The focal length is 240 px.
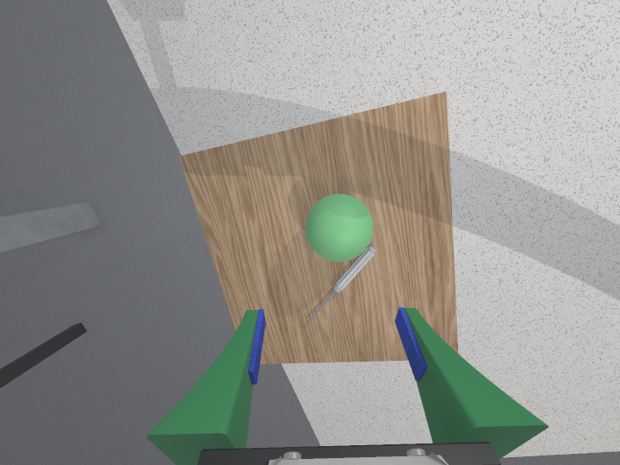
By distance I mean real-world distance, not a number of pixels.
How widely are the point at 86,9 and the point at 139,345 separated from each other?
1817mm

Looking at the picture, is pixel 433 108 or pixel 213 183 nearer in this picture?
pixel 433 108

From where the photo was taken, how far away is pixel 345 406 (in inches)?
15.29

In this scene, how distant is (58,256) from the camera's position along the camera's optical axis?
1.509m

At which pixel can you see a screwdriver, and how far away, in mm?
(350, 275), 307 mm

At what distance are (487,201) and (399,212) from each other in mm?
93

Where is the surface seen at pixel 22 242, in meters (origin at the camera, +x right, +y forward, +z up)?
(-1.234, 1.050, -0.043)

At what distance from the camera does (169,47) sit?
0.276 m

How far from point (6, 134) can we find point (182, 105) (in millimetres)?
1837

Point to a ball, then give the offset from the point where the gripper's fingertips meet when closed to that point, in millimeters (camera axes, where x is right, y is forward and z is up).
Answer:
(339, 227), offset (17, 105, 46)

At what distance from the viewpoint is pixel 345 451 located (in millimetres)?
76

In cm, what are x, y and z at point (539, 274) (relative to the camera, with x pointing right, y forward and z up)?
(26.4, 28.1, -4.8)

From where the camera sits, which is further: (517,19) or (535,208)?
(535,208)

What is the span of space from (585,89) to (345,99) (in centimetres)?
22.0

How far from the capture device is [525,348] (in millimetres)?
310

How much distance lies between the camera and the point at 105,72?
112.7cm

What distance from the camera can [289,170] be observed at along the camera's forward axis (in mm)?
294

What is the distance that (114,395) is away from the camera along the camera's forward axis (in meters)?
1.828
